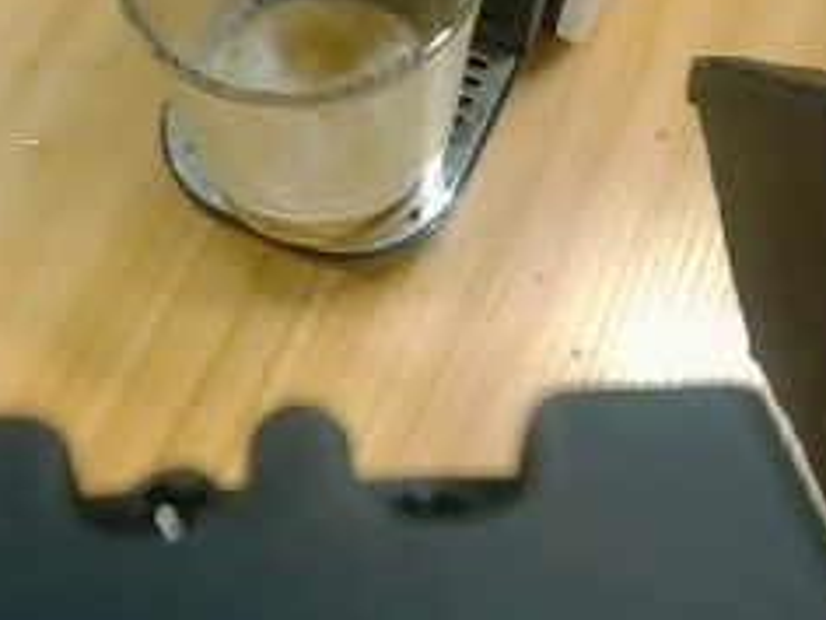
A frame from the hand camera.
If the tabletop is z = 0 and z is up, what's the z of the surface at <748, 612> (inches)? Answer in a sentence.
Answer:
It's 8.4 inches up.
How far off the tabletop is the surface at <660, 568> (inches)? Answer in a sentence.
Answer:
It's 8.3 inches up.
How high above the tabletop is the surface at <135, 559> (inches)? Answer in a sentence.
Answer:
Its height is 8.4 inches.
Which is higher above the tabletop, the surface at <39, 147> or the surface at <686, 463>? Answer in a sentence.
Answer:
The surface at <686, 463> is higher.
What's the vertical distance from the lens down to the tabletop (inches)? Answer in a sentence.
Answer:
It's 10.5 inches up.
